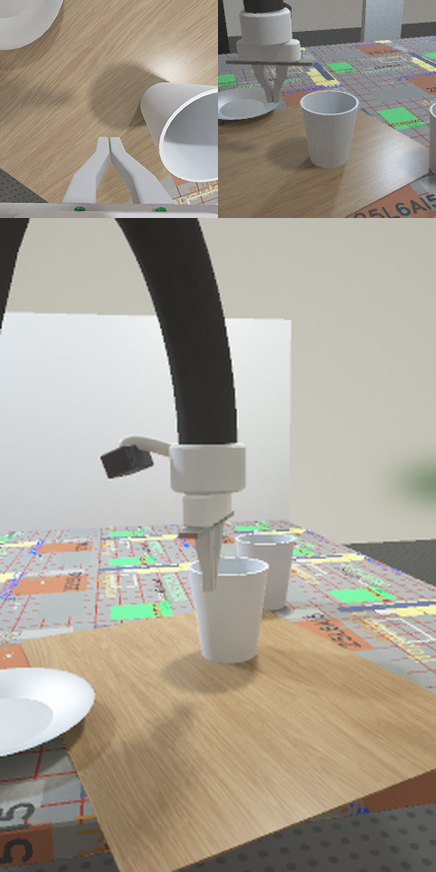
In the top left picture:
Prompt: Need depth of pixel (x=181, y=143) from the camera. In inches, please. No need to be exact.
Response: Depth: 8 in.

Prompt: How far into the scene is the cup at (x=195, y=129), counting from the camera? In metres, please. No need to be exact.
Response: It's roughly 0.20 m from the lens.

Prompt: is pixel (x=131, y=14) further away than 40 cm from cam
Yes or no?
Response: No

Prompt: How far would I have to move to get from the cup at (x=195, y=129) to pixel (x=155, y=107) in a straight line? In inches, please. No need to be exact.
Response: approx 3 in

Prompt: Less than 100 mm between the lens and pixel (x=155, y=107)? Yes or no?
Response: No

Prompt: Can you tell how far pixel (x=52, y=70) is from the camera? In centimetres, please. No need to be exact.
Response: Estimated at 20 cm.

